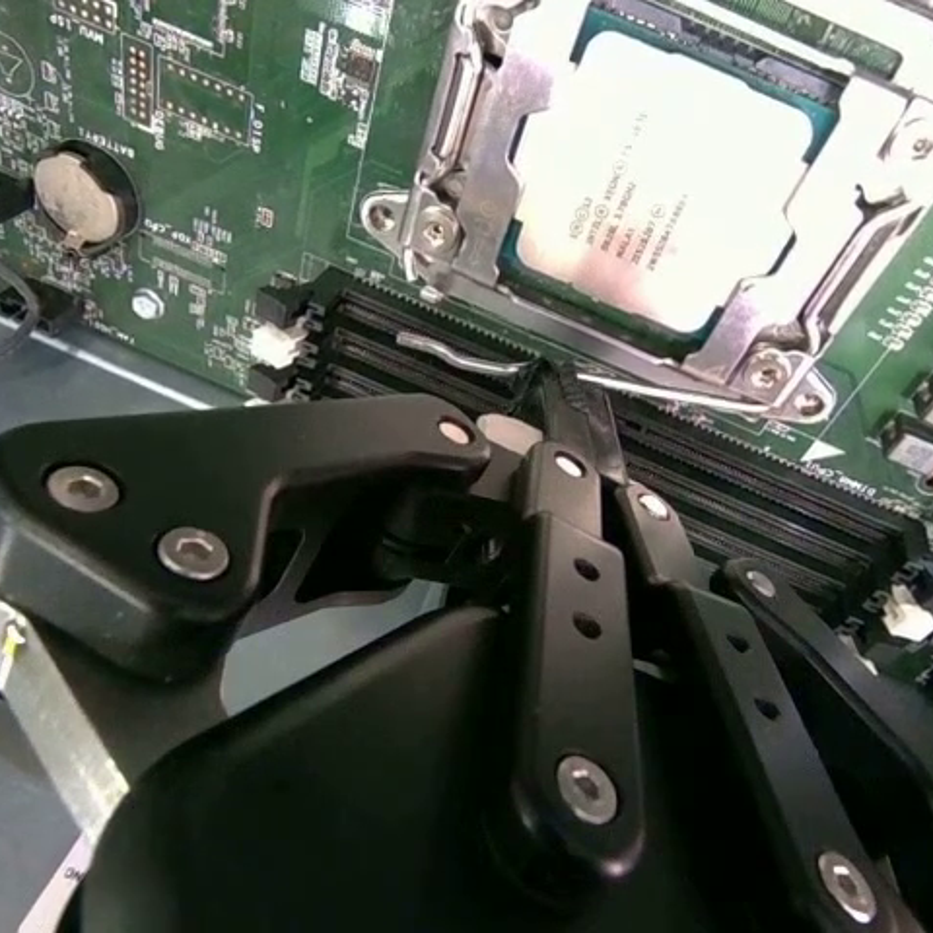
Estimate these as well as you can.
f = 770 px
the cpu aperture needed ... 45 mm
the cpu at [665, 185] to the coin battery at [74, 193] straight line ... 127 mm
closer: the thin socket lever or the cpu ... the cpu
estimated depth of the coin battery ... 166 mm
